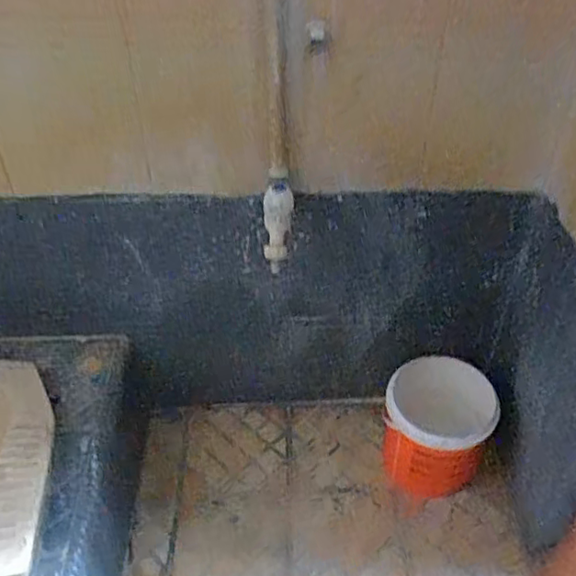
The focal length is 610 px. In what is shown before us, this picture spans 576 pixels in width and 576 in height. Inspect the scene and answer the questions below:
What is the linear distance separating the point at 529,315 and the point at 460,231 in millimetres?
203

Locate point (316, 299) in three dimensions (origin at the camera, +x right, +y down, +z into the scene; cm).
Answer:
(5.5, 2.4, 115.5)

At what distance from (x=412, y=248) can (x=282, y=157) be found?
0.927 feet

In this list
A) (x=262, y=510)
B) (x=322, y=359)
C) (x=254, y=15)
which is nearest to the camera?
(x=254, y=15)

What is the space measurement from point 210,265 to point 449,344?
1.532 ft

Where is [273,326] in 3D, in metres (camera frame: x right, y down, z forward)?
(-0.028, 0.077, 1.191)

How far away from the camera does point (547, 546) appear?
39.79 inches

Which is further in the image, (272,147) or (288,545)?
(288,545)

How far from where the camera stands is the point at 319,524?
111.1 cm

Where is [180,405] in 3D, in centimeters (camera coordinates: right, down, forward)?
(-21.7, 23.9, 122.7)

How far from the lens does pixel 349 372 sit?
1279 millimetres

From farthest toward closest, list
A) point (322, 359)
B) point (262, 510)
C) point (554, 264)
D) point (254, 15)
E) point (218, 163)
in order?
point (322, 359) → point (262, 510) → point (554, 264) → point (218, 163) → point (254, 15)

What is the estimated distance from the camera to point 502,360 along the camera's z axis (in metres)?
1.084

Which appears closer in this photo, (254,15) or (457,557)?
(254,15)

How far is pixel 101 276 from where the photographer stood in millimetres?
1081

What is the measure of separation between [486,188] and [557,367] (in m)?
0.349

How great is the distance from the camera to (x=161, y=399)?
1211mm

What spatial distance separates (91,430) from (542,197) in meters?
0.854

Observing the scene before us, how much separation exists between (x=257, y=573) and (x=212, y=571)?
78mm

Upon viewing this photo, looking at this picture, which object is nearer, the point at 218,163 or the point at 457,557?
the point at 218,163

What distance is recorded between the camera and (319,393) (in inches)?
50.87

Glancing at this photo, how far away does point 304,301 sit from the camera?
1.153 m

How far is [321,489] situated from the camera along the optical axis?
1153mm
